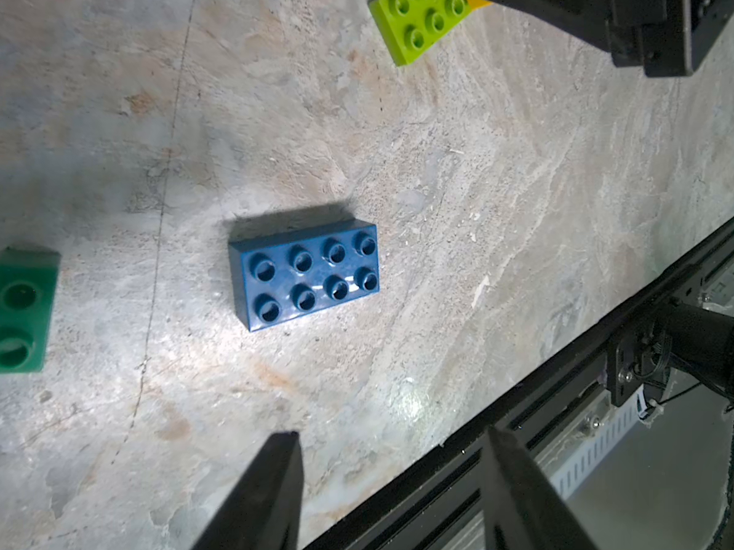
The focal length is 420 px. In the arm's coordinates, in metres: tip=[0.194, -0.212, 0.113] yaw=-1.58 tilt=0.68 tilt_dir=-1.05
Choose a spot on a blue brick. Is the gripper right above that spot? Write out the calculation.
Blue brick: at (300, 272)
Going straight down, the gripper lands at: (265, 324)
Offset right in the picture ≈ 0.015 m
Offset up in the picture ≈ 0.018 m
Picture right, in the arm's axes = (cos(yaw), sin(yaw)) = (cos(-1.58), sin(-1.58)) = (-0.009, -1.000)
Picture up, in the arm's axes = (-sin(yaw), cos(yaw)) = (1.000, -0.009)
Move = offset right * picture right + offset up * picture up = 0.015 * (-0.009, -1.000) + 0.018 * (1.000, -0.009) = (0.018, -0.015) m
Goal = tip + move = (0.194, -0.212) + (0.018, -0.015) = (0.212, -0.227) m
Distance to move = sqrt(0.018^2 + (-0.015)^2) = 0.023 m
Lined up (within 0.02 m)? 0.023 >= 0.02, so no
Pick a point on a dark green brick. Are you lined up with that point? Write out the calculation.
Dark green brick: at (21, 292)
Going straight down, the gripper lands at: (265, 324)
Offset right in the picture ≈ -0.071 m
Offset up in the picture ≈ 0.025 m
Picture right, in the arm's axes = (cos(yaw), sin(yaw)) = (cos(-1.58), sin(-1.58)) = (-0.009, -1.000)
Picture up, in the arm's axes = (-sin(yaw), cos(yaw)) = (1.000, -0.009)
Move = offset right * picture right + offset up * picture up = -0.071 * (-0.009, -1.000) + 0.025 * (1.000, -0.009) = (0.026, 0.071) m
Goal = tip + move = (0.194, -0.212) + (0.026, 0.071) = (0.220, -0.141) m
Distance to move = sqrt(0.026^2 + 0.071^2) = 0.076 m
Lined up (within 0.02 m)? 0.076 >= 0.02, so no
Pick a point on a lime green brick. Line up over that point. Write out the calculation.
Lime green brick: at (423, 5)
Going straight down, the gripper lands at: (265, 324)
Offset right in the picture ≈ 0.086 m
Offset up in the picture ≈ 0.130 m
Picture right, in the arm's axes = (cos(yaw), sin(yaw)) = (cos(-1.58), sin(-1.58)) = (-0.009, -1.000)
Picture up, in the arm's axes = (-sin(yaw), cos(yaw)) = (1.000, -0.009)
Move = offset right * picture right + offset up * picture up = 0.086 * (-0.009, -1.000) + 0.130 * (1.000, -0.009) = (0.129, -0.087) m
Goal = tip + move = (0.194, -0.212) + (0.129, -0.087) = (0.323, -0.299) m
Distance to move = sqrt(0.129^2 + (-0.087)^2) = 0.156 m
Lined up already (within 0.02 m)? 0.156 >= 0.02, so no
